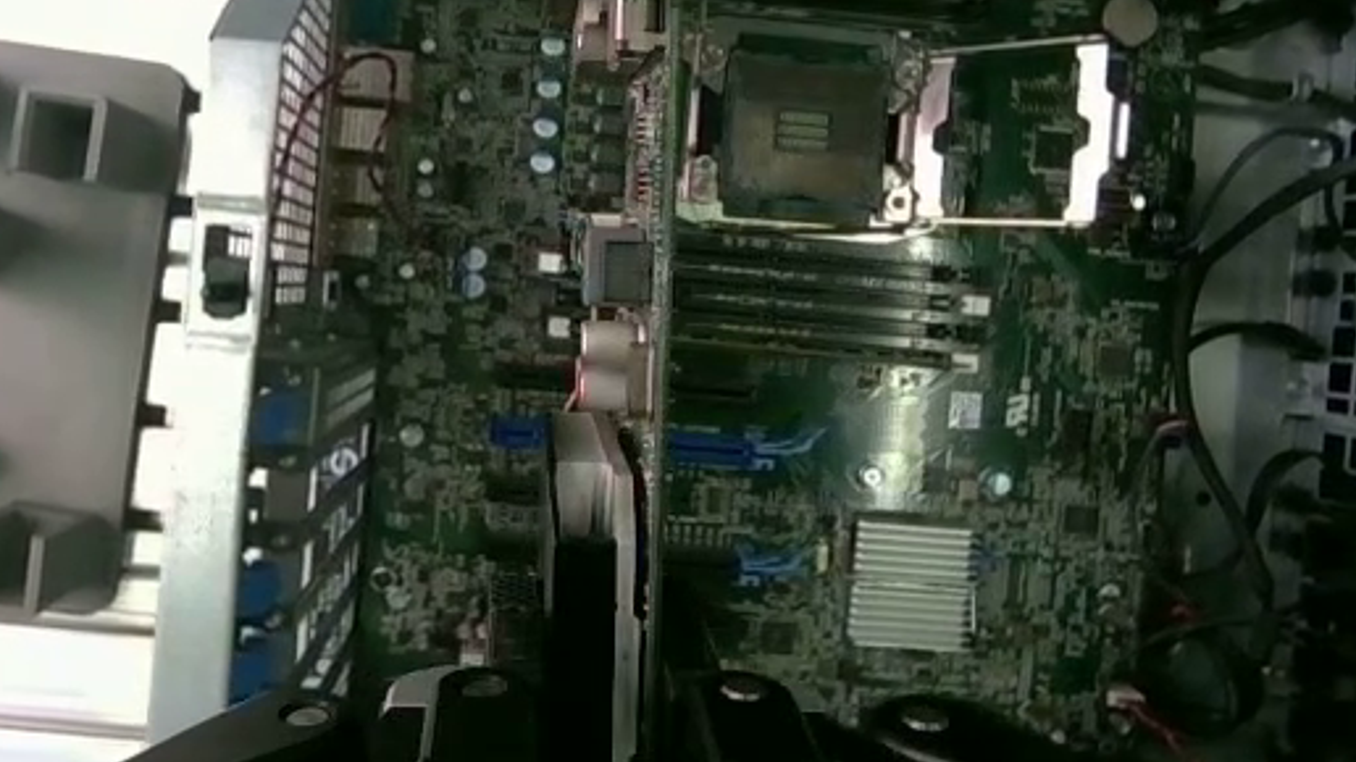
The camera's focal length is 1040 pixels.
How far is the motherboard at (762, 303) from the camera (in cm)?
37.3
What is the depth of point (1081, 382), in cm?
37.0
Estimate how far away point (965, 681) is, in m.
0.370
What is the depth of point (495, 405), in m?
0.369
